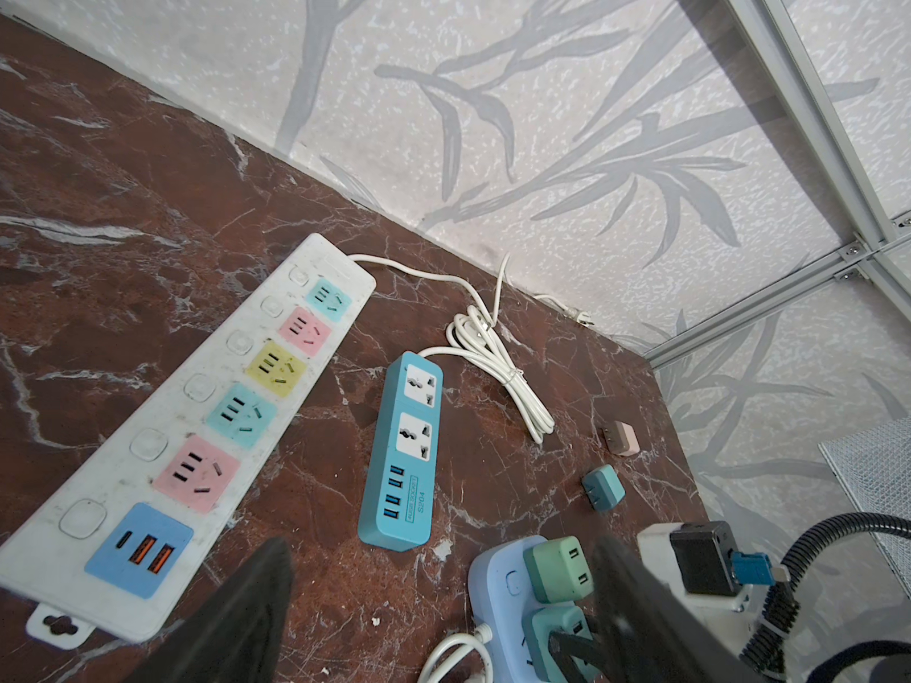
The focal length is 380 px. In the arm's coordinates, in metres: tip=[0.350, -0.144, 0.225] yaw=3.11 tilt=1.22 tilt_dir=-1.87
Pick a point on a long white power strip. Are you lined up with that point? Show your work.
Long white power strip: at (181, 438)
Going straight down, the gripper lands at: (224, 626)
Error right in the image: about -0.059 m
Error up in the image: about 0.086 m
Image right, in the arm's axes = (cos(yaw), sin(yaw)) = (cos(3.11), sin(3.11)) = (-1.000, 0.032)
Image up, in the arm's axes = (-sin(yaw), cos(yaw)) = (-0.032, -1.000)
Move = error right * image right + error up * image up = -0.059 * (-1.000, 0.032) + 0.086 * (-0.032, -1.000) = (0.056, -0.088) m
Goal = tip + move = (0.350, -0.144) + (0.056, -0.088) = (0.406, -0.232) m
Length of the move = sqrt(0.056^2 + (-0.088)^2) = 0.104 m
Lined up (within 0.02 m)? 0.104 >= 0.02, so no
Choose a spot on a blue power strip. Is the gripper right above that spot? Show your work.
Blue power strip: at (406, 450)
Going straight down, the gripper lands at: (224, 626)
Error right in the image: about 0.100 m
Error up in the image: about 0.116 m
Image right, in the arm's axes = (cos(yaw), sin(yaw)) = (cos(3.11), sin(3.11)) = (-1.000, 0.032)
Image up, in the arm's axes = (-sin(yaw), cos(yaw)) = (-0.032, -1.000)
Move = error right * image right + error up * image up = 0.100 * (-1.000, 0.032) + 0.116 * (-0.032, -1.000) = (-0.104, -0.113) m
Goal = tip + move = (0.350, -0.144) + (-0.104, -0.113) = (0.246, -0.257) m
Length of the move = sqrt((-0.104)^2 + (-0.113)^2) = 0.154 m
Lined up (within 0.02 m)? 0.154 >= 0.02, so no
